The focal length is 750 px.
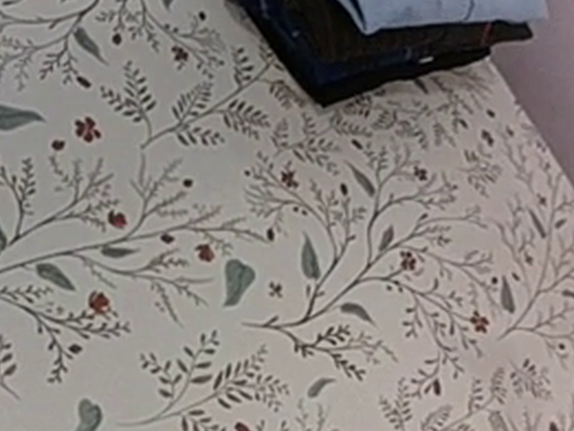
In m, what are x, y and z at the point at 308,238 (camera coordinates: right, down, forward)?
(0.014, 0.015, 0.487)

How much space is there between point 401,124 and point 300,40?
0.123 metres

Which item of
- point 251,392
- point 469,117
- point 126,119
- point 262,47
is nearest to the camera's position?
point 251,392

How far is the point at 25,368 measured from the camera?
337 mm

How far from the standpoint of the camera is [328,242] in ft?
1.620

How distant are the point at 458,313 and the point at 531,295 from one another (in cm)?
10.1

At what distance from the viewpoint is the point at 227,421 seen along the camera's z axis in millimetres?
387

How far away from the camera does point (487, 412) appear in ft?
1.658

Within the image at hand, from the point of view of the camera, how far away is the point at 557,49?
30.24 inches

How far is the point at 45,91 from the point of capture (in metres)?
0.424

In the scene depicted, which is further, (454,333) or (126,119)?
(454,333)

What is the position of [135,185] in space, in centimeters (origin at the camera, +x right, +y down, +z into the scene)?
(-8.8, -1.7, 42.9)

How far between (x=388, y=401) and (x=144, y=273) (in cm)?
17.4

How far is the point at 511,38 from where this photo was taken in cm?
65.1

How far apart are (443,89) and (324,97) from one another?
0.175 meters

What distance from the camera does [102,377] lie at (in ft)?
1.174

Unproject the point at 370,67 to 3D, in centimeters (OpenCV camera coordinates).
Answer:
(6.6, -11.3, 57.0)

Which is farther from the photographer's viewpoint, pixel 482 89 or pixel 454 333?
pixel 482 89

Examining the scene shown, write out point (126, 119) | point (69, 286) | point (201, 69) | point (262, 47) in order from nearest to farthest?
point (69, 286) → point (126, 119) → point (201, 69) → point (262, 47)

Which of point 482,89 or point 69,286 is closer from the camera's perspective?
point 69,286

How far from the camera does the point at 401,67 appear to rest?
611 millimetres

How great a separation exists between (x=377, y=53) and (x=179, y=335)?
10.71 inches

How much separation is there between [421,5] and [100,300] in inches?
12.08
